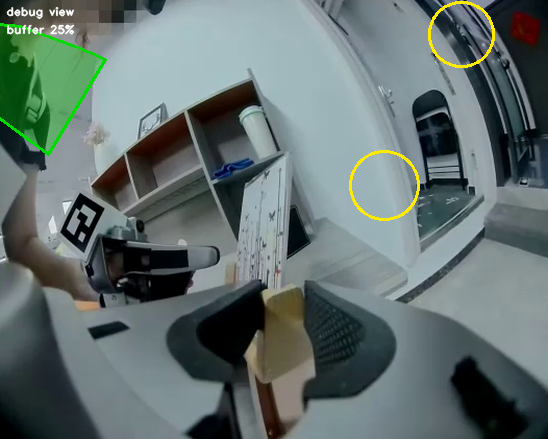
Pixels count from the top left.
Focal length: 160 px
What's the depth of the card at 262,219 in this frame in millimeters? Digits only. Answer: 131
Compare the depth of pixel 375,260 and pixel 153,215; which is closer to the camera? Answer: pixel 375,260
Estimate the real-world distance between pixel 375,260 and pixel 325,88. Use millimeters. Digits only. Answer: 667
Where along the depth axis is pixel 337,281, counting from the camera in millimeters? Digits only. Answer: 240
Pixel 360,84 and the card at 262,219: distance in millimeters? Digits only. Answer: 759
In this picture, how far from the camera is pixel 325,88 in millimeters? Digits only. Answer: 500
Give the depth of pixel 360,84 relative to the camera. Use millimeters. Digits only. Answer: 470
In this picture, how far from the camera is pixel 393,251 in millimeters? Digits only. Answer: 641
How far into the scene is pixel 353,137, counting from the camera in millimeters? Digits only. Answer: 540
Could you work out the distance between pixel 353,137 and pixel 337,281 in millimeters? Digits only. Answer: 573
